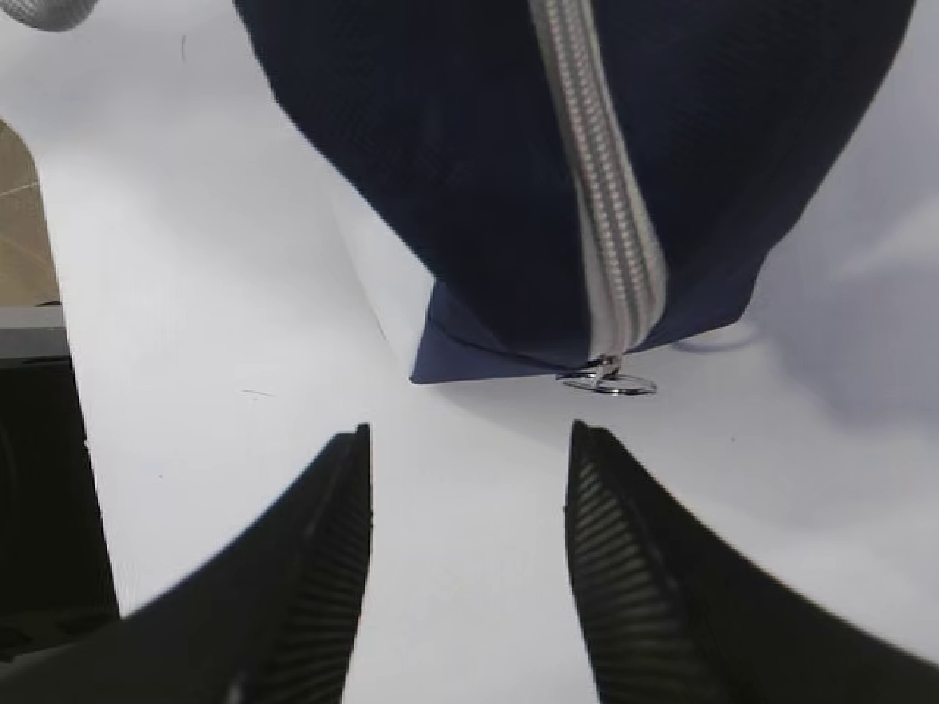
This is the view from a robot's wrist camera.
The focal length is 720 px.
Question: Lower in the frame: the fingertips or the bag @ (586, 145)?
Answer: The fingertips.

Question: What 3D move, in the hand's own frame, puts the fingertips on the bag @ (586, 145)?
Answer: 0.8 in to the right, then 2.0 in up, then 0.9 in forward.

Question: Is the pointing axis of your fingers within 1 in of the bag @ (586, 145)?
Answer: No.

